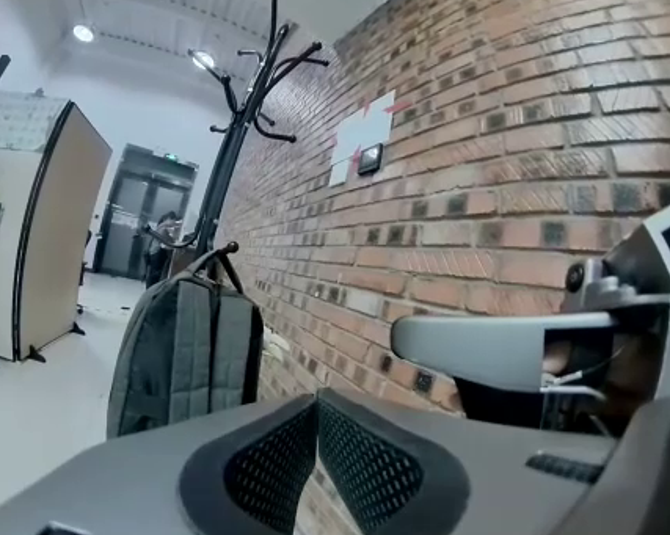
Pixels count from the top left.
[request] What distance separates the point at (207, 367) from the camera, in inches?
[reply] 13.4in.
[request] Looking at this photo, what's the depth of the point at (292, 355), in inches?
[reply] 31.5in.
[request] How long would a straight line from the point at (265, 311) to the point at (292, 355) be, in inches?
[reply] 13.5in.
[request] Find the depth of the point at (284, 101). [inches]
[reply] 67.0in.
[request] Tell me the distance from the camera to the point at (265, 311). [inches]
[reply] 42.2in.
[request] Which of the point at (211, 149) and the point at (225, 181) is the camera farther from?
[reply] The point at (211, 149).
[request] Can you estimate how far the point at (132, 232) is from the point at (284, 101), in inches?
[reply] 168.9in.
